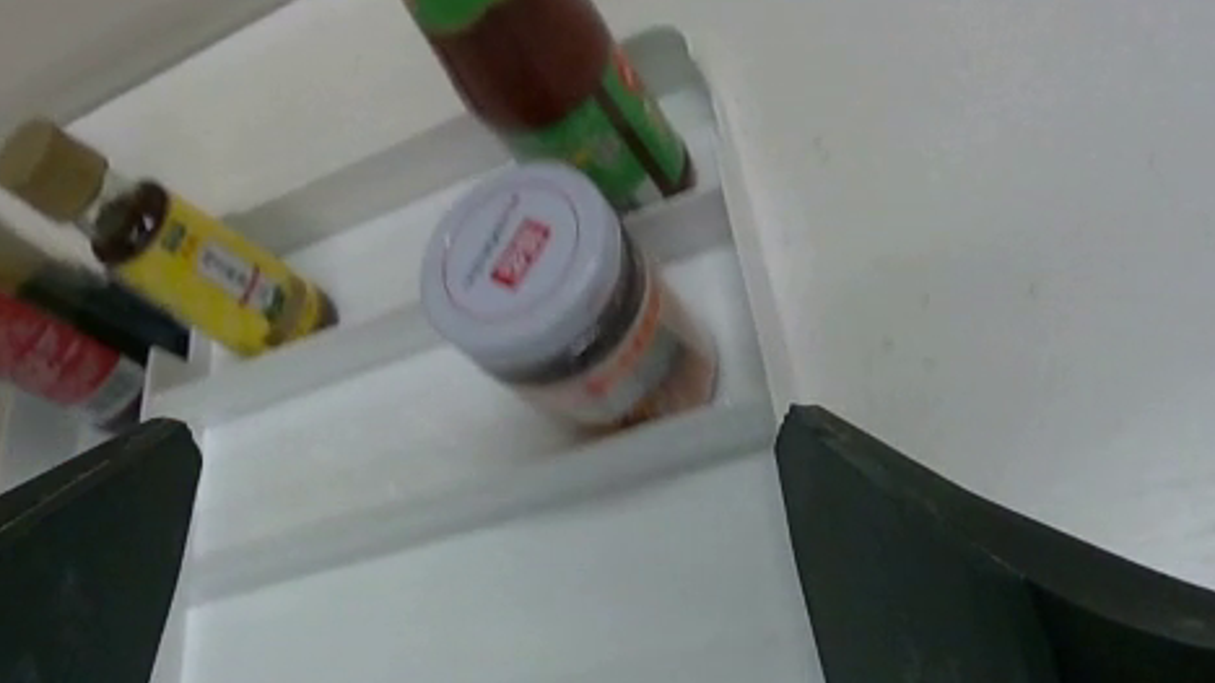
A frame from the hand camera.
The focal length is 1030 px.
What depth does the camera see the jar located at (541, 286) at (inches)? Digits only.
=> 11.0
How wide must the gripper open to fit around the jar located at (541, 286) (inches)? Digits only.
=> 2.2
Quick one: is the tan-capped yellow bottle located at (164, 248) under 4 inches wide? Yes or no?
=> yes
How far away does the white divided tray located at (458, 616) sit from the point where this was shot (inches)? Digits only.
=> 14.0
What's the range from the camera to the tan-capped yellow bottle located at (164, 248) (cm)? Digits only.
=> 37.3
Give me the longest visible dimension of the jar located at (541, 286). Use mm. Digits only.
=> 88
